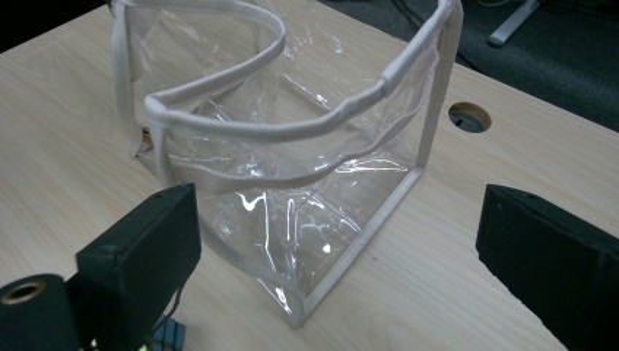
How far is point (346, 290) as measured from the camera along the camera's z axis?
0.268 meters

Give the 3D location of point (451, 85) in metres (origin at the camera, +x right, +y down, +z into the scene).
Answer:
(0.184, -0.116, 0.408)

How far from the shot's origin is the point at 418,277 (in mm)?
275

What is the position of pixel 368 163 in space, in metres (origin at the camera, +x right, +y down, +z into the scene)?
(0.064, -0.013, 0.339)

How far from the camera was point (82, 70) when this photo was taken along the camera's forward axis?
1.363 ft

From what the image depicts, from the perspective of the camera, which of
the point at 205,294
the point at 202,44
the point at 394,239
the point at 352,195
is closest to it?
the point at 205,294

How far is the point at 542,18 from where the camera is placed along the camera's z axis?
163.1 centimetres

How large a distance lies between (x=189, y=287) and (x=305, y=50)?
0.336 meters

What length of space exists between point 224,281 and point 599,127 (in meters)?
0.449

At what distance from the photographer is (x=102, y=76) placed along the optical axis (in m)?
0.410

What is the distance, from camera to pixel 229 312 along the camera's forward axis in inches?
10.14

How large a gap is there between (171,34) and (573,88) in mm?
1614

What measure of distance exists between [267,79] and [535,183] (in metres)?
0.326

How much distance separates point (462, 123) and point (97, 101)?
449mm

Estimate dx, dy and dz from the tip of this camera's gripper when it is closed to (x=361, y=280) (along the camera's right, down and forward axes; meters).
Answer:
(0.036, 0.084, 0.160)

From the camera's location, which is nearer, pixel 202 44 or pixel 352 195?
pixel 352 195

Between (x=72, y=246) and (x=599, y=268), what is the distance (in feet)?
1.170

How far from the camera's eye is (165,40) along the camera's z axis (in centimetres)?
45.4

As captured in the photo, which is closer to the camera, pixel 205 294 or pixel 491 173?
pixel 205 294

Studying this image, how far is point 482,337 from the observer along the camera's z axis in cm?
25.0

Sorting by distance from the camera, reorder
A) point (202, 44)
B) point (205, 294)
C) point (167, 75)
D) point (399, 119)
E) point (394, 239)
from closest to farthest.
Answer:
point (205, 294) → point (394, 239) → point (399, 119) → point (167, 75) → point (202, 44)

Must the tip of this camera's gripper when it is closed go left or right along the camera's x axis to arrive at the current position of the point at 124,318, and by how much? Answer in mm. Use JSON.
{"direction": "left", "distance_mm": 44}

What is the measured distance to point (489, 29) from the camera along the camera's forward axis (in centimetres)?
157.1

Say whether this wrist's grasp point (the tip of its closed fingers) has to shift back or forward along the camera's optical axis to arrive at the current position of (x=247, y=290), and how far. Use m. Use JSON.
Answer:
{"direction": "forward", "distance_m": 0.155}

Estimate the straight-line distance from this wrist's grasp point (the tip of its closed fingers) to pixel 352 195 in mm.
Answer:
209

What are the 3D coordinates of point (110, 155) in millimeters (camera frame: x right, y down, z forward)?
(-215, -21, 342)

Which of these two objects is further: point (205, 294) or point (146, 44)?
point (146, 44)
